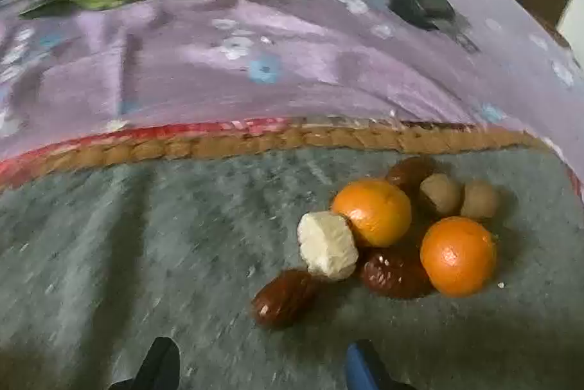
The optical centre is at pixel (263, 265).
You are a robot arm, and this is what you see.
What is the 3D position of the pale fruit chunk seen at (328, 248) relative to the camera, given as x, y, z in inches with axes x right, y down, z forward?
1.0, -0.1, 5.8
